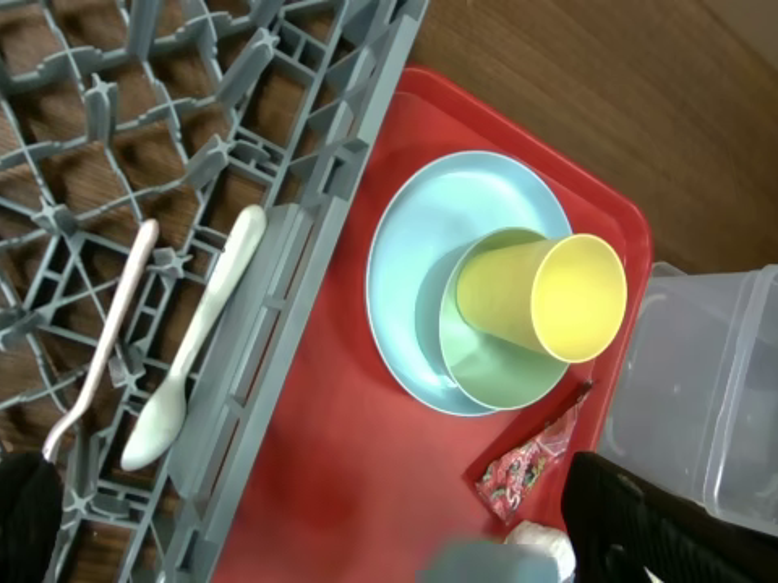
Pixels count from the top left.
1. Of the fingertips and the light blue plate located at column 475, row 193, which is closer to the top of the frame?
The light blue plate located at column 475, row 193
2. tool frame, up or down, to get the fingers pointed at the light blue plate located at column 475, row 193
Down
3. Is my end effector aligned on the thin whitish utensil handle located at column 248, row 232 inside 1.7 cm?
No
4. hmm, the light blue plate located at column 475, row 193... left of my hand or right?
Right
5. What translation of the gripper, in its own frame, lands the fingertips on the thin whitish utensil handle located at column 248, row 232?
Left by 3.4 cm / down by 2.3 cm / forward by 19.7 cm
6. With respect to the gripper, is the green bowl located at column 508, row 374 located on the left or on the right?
Right
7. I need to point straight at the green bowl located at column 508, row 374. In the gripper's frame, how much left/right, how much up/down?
Right by 13.8 cm / down by 14.3 cm
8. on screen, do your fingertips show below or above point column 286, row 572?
Above
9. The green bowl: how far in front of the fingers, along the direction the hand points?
About 23.7 cm
